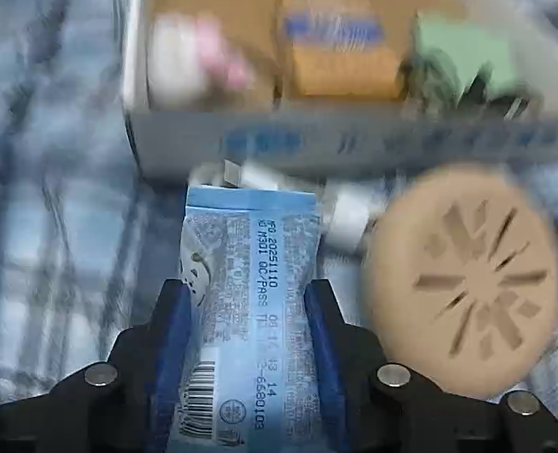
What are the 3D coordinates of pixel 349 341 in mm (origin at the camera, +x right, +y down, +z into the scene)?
(16, 26, 95)

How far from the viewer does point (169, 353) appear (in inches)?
3.51

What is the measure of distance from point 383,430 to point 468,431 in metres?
0.016

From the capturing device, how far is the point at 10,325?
0.131 m

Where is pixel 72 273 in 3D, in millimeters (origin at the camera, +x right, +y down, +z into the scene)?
(-70, 17, 138)

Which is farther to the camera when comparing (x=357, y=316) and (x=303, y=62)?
(x=303, y=62)

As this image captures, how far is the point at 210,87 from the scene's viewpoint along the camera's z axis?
0.178 meters

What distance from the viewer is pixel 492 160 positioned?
0.193 meters

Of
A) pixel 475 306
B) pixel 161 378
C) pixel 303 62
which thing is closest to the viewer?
pixel 161 378

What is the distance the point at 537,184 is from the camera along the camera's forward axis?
0.660ft

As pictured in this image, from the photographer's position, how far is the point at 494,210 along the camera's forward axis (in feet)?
0.461

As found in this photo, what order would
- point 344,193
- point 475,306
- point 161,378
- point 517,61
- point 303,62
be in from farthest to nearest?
point 517,61, point 303,62, point 344,193, point 475,306, point 161,378

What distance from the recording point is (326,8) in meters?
0.221

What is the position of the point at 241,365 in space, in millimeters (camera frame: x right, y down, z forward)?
(-8, 32, 97)

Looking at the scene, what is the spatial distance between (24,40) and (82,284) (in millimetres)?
138

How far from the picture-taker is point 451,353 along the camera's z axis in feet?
0.419

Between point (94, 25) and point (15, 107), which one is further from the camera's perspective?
point (94, 25)

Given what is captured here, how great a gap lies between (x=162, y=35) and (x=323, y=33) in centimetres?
8.1

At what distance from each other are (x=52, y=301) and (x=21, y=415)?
81 millimetres

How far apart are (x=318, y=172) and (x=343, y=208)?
28 millimetres

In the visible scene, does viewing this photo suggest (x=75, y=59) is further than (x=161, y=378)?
Yes

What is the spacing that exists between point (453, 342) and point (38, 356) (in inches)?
5.35

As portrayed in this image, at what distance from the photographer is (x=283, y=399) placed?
9.8 cm
